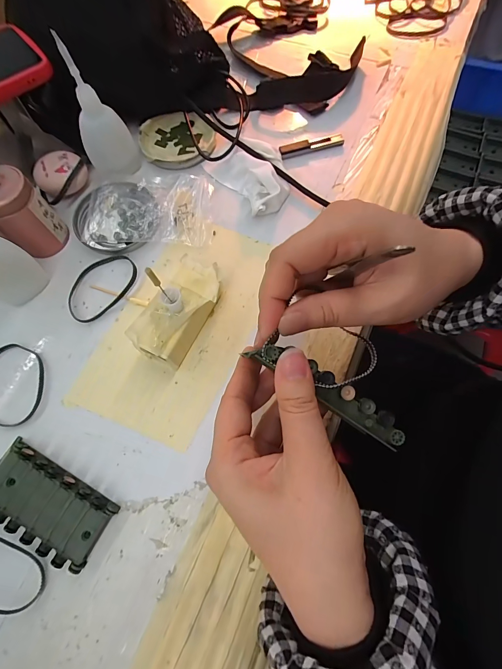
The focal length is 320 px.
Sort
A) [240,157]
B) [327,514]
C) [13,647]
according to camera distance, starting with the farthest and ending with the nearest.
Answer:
[240,157] → [13,647] → [327,514]

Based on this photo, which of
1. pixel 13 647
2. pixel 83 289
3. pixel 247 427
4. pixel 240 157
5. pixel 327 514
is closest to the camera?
pixel 327 514

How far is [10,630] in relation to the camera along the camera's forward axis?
7.89 inches

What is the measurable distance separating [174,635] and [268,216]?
32.4cm

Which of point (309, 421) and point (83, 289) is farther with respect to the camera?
point (83, 289)

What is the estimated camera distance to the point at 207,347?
0.262m

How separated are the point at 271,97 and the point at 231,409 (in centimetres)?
34.6

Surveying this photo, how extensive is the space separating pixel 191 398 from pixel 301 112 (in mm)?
326

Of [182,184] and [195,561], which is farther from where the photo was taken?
[182,184]

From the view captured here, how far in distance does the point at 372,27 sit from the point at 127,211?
39.6cm

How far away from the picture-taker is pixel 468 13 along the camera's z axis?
403 mm

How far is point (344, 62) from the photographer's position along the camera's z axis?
0.390 m

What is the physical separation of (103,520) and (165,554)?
0.153ft

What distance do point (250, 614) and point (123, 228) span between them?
0.316 m

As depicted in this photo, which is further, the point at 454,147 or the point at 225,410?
the point at 454,147

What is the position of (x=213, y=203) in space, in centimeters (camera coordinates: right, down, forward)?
(-3.7, -12.7, 30.8)

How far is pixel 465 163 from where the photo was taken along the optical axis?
1.735 feet

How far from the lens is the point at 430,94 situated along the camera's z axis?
0.352 m

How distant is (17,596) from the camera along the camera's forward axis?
20.3cm

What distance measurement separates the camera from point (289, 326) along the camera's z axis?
168mm

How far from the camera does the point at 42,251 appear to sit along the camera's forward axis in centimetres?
29.7

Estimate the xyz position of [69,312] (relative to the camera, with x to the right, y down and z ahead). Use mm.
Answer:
(-158, -19, 276)

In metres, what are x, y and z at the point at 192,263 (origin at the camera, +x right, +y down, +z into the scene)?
(-0.047, -0.057, 0.253)
